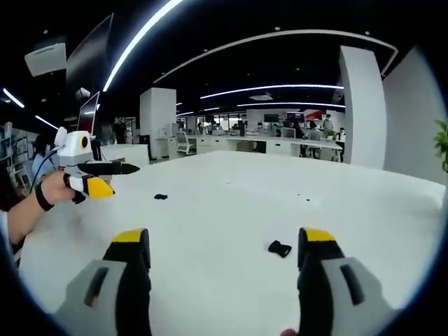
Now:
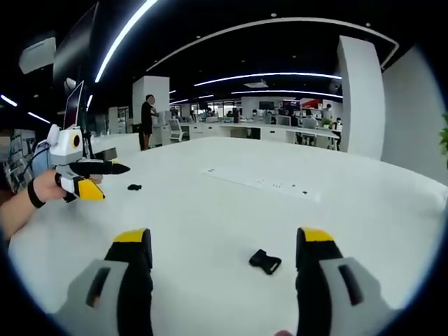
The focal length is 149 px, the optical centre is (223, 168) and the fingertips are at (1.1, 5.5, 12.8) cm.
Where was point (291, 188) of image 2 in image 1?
[296, 197]
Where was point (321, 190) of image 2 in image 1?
[322, 196]
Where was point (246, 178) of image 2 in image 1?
[255, 188]
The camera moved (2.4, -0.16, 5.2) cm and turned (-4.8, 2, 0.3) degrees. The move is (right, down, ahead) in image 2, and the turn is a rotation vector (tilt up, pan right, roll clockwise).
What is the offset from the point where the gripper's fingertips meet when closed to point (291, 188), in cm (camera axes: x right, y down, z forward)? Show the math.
Same point in image 1: (296, 197)
Lens distortion: small
Corrected for the turn = (296, 197) rotated by (4.8, -2, -0.3) degrees = (289, 184)
Shift in y = 184 - 188 = -4 px, too small to triangulate
Estimated depth ≈ 27.7 cm
Right of the camera ≈ 13.9 cm
Down from the camera ≈ 4.1 cm
From the fingertips = (right, down, depth) - fingertips = (13.9, 4.1, 27.7) - (1.1, 5.5, 12.8) = (12.8, -1.4, 14.9) cm
Between the fingers? no
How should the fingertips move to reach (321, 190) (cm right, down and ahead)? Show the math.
Same point in image 1: (322, 196)
Lens distortion: too large to triangulate
Estimated depth ≈ 26.1 cm
Right of the camera ≈ 20.8 cm
Down from the camera ≈ 4.6 cm
From the fingertips = (right, down, depth) - fingertips = (20.8, 4.6, 26.1) - (1.1, 5.5, 12.8) = (19.7, -0.9, 13.3) cm
Between the fingers? no
